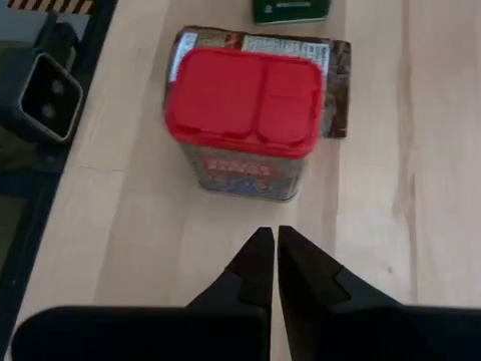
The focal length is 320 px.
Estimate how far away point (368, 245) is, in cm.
19.3
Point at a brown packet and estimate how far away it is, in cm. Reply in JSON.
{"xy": [311, 48], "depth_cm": 23.3}
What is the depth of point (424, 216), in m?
0.20
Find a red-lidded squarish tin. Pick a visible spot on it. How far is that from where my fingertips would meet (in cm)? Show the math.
Where the fingertips would meet: pixel (274, 237), depth ≈ 10.9 cm
Red-lidded squarish tin: pixel (246, 104), depth ≈ 13.6 cm
Forward = object depth - fingertip depth = 13.6 - 10.9 = 2.7 cm
Right of the fingertips ≈ -0.9 cm
Down from the fingertips ≈ -5.1 cm
Straight-line distance = sqrt(forward^2 + right^2 + down^2) = sqrt(2.7^2 + (-0.9)^2 + (-5.1)^2) = 5.8 cm
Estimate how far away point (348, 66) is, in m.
0.23
